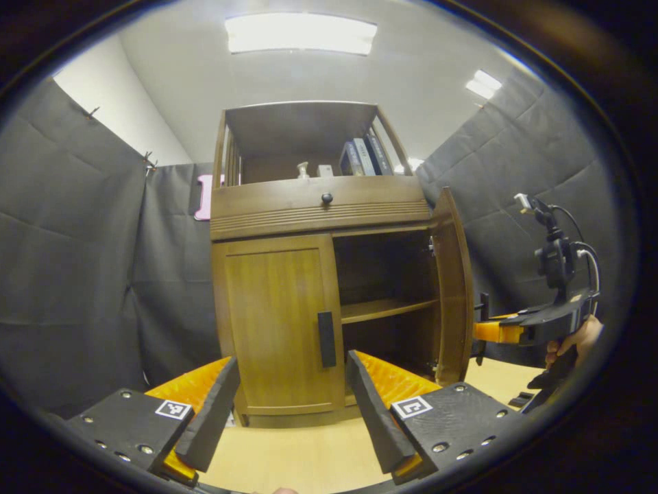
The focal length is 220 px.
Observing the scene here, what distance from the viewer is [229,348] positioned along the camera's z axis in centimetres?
19.0

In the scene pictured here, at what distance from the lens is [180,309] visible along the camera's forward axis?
0.642 metres

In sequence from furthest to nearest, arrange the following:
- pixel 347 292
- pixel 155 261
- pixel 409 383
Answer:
pixel 155 261 → pixel 347 292 → pixel 409 383

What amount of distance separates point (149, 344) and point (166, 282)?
0.315 m

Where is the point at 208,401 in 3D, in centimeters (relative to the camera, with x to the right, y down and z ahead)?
(-5.6, 9.0, 7.2)

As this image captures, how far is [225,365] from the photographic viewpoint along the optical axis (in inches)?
4.45

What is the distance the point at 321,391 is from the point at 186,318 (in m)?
0.696

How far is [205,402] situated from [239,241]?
174mm

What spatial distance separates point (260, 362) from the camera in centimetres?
19.3

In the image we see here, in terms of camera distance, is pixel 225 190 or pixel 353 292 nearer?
pixel 225 190

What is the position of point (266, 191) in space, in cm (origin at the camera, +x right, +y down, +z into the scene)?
(-6.7, -7.1, 22.9)

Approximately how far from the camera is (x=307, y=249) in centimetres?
22.0

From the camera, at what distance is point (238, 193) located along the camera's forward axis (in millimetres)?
225

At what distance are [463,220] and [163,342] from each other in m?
1.081

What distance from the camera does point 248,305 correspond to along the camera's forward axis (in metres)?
0.202

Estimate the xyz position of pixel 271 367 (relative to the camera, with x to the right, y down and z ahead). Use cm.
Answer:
(-5.5, 14.5, 19.4)

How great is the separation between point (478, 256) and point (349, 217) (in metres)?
0.411

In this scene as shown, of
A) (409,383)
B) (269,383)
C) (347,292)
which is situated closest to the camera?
(409,383)

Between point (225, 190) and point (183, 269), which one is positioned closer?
point (225, 190)

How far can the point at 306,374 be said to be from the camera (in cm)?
19.8

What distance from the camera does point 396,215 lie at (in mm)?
238

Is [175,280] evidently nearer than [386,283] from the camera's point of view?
No

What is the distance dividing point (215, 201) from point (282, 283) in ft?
0.426
